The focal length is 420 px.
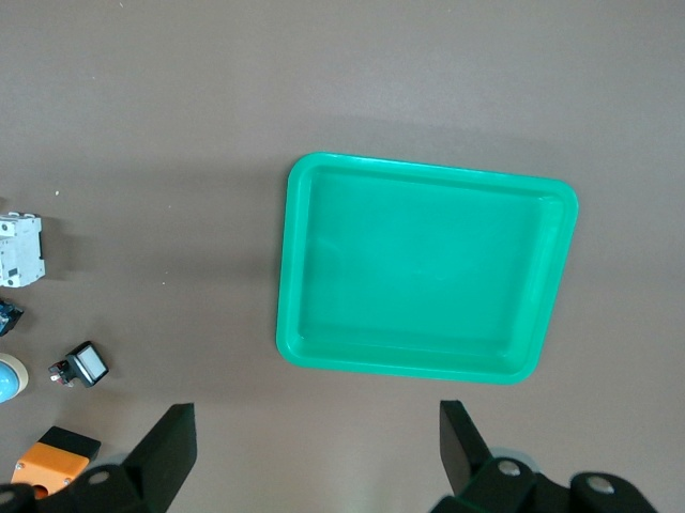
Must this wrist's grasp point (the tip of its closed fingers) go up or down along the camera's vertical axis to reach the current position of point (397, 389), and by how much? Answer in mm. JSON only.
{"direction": "down", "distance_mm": 119}

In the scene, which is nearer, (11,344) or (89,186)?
(89,186)

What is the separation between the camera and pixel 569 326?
1.774ft

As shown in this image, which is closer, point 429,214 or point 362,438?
point 429,214

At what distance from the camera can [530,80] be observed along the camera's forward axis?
457mm

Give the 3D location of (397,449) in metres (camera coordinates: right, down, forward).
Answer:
(0.075, 0.273, 0.587)

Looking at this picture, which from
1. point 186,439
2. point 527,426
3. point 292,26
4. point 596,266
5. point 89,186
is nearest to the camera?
point 186,439

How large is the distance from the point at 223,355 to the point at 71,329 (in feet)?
0.646

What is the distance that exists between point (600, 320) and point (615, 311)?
0.071ft

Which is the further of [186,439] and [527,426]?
[527,426]

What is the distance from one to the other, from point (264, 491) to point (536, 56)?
0.671 metres

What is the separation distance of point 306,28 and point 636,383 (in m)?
0.622

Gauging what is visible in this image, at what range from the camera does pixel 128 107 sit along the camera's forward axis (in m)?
0.458

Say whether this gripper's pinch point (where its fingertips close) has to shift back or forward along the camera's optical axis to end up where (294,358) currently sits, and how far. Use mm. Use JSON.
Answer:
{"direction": "forward", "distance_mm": 352}

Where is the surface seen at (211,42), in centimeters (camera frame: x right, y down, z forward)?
(-14.4, -23.2, 44.1)

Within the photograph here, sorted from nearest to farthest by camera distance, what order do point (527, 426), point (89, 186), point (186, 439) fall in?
point (186, 439) < point (89, 186) < point (527, 426)

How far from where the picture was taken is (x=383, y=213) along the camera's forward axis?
496 mm

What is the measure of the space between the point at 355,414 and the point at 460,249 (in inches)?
10.50

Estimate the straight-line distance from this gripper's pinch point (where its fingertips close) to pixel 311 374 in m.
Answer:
0.402

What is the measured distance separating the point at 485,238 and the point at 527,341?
145mm

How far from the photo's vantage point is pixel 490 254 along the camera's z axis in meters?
0.512

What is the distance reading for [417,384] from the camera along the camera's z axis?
22.02 inches

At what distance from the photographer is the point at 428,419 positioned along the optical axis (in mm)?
575

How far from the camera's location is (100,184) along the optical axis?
480 mm

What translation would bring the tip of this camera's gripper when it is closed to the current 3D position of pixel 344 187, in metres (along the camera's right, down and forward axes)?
(0.010, -0.143, 0.323)

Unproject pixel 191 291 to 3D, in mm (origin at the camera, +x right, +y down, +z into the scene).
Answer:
(-193, 41, 518)

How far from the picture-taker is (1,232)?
1.464 feet
